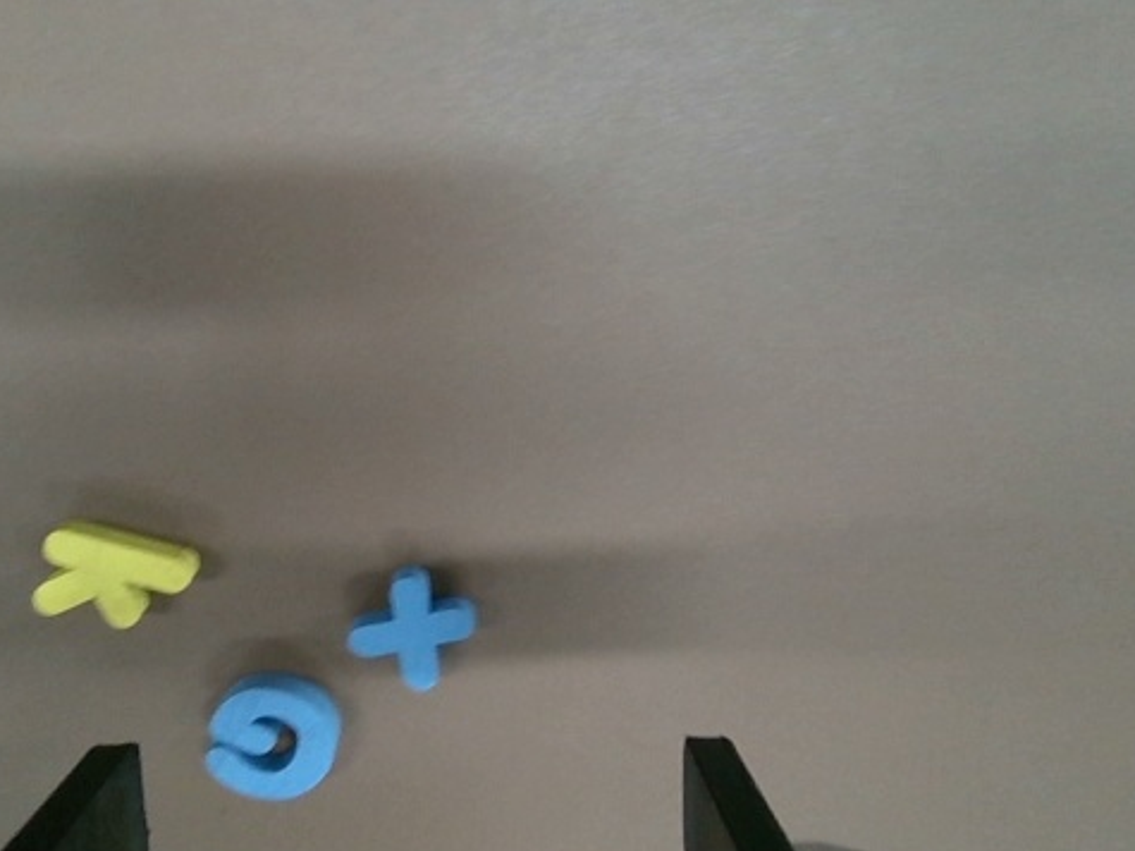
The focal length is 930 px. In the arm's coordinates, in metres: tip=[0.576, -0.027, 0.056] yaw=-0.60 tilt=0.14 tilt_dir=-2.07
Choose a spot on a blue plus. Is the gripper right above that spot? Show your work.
Blue plus: at (412, 632)
Going straight down, the gripper lands at: (421, 615)
Gap right in the image ~ -0.002 m
Gap up in the image ~ -0.004 m
Image right, in the arm's axes = (cos(yaw), sin(yaw)) = (cos(-0.60), sin(-0.60)) = (0.825, -0.565)
Image up, in the arm's axes = (-sin(yaw), cos(yaw)) = (0.565, 0.825)
Move = gap right * image right + gap up * image up = -0.002 * (0.825, -0.565) + (-0.004) * (0.565, 0.825) = (-0.004, -0.002) m
New position = tip + move = (0.576, -0.027) + (-0.004, -0.002) = (0.572, -0.029) m
Distance to move = sqrt((-0.004)**2 + (-0.002)**2) = 0.004 m
Lined up (within 0.02 m)? 0.004 < 0.02, so yes
